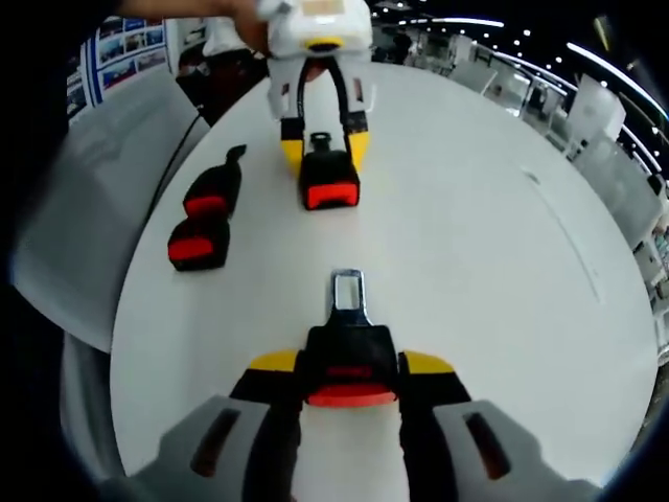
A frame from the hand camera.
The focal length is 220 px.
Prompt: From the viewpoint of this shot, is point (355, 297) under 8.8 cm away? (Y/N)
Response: N.

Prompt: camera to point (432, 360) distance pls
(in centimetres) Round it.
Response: About 9 cm.

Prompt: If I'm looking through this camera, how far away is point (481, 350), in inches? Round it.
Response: About 5 in.

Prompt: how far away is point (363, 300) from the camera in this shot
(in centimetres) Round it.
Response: About 15 cm.

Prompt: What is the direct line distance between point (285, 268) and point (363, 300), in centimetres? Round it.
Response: About 6 cm.

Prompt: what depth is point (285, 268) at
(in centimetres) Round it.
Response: About 16 cm.

